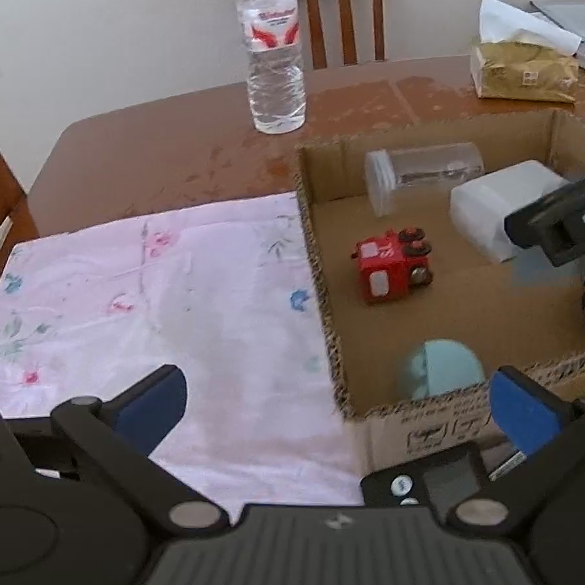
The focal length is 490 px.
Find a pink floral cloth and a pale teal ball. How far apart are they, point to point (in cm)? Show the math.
Pink floral cloth: pixel (135, 314), depth ≈ 35.6 cm
Pale teal ball: pixel (439, 367), depth ≈ 26.8 cm
Gap across the image ≈ 21.6 cm
Depth gap = 35.6 - 26.8 = 8.8 cm
Distance = sqrt(gap across the image^2 + depth gap^2) = sqrt(21.6^2 + 8.8^2) = 23.3 cm
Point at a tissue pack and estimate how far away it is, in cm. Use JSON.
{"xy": [525, 68], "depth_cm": 53.7}
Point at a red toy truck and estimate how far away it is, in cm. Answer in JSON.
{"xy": [392, 264], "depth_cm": 30.9}
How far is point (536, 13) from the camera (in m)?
1.196
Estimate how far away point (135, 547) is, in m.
0.050
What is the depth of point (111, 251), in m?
0.410
